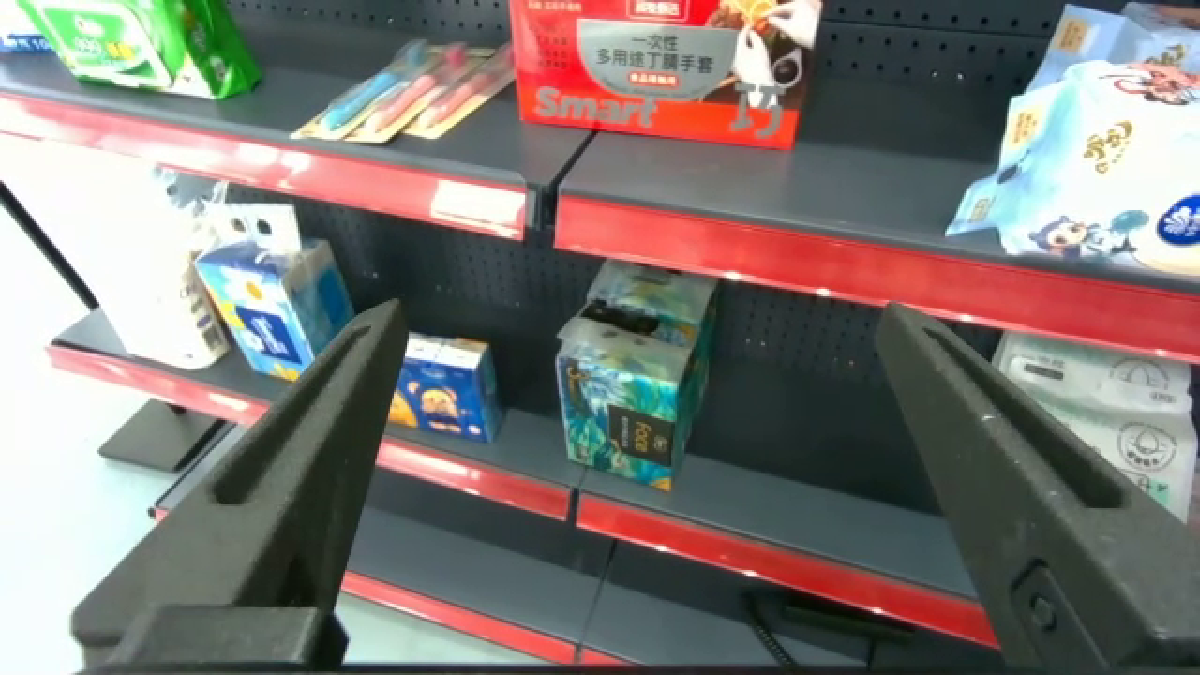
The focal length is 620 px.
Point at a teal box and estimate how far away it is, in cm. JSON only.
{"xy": [282, 297], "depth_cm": 69.6}
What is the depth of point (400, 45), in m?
0.659
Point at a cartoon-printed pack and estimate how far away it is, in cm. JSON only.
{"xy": [1090, 197], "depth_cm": 34.8}
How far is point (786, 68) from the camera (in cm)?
45.4
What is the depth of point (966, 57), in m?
0.559
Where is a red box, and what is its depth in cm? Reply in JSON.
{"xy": [681, 68], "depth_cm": 47.1}
